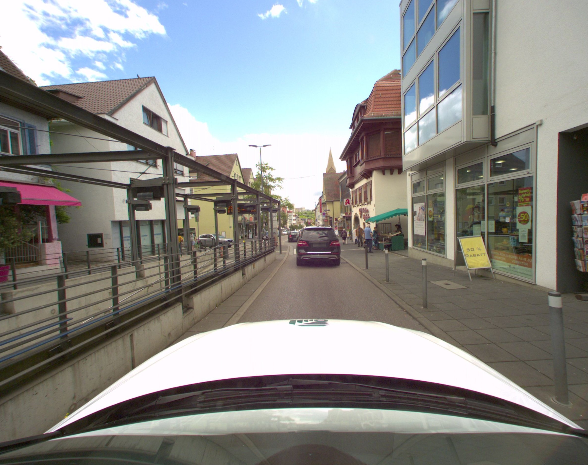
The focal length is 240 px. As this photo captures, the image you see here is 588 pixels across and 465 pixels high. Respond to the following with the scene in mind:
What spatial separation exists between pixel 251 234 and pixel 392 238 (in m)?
34.0

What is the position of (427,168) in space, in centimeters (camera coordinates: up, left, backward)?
(249, -533, -919)

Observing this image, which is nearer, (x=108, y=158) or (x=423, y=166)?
(x=108, y=158)

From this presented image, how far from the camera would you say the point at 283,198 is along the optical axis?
21.7 metres

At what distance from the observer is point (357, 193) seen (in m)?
23.1

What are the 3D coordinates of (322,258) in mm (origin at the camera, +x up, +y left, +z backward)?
(-1062, -1183, -9735)

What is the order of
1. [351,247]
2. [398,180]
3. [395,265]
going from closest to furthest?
[395,265] < [398,180] < [351,247]

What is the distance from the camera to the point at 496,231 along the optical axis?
602 centimetres

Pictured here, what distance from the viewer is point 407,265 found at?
9112mm

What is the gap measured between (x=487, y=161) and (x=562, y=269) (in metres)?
3.06

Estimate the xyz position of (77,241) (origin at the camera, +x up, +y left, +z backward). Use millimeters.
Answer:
(-507, 13111, -15202)

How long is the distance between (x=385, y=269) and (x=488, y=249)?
10.4 feet

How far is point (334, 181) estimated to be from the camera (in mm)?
55163

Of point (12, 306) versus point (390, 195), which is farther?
point (390, 195)

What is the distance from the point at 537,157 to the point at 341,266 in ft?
22.2

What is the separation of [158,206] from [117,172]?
4.08m

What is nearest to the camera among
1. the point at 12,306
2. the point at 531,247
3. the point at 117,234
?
the point at 12,306

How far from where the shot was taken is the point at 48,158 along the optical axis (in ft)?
12.5

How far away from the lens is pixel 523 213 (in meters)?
5.13

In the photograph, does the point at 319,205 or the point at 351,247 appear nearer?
the point at 351,247

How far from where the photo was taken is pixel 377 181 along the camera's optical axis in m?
16.9

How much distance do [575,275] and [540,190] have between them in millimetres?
1767

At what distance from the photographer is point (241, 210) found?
12695 millimetres
